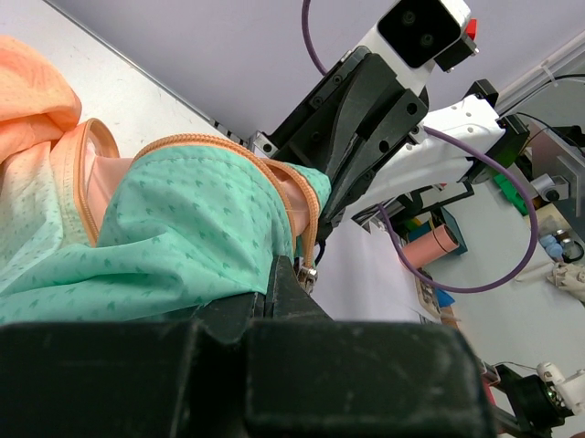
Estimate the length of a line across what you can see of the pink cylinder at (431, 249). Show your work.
Physical size ~ 6.3 cm
Opposite edges: (423, 235), (436, 258)
Size in pixels = sqrt((436 - 423)**2 + (258 - 235)**2) = 26 px
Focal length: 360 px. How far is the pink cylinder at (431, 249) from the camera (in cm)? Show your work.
Depth = focal length * physical size / size in pixels = 360 * 6.3 / 26 = 87.2 cm
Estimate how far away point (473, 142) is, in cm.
42.1
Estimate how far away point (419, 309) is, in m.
0.823
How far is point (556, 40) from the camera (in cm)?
62.2
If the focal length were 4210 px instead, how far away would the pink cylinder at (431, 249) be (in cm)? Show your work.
Depth = focal length * physical size / size in pixels = 4210 * 6.3 / 26 = 1020.1 cm
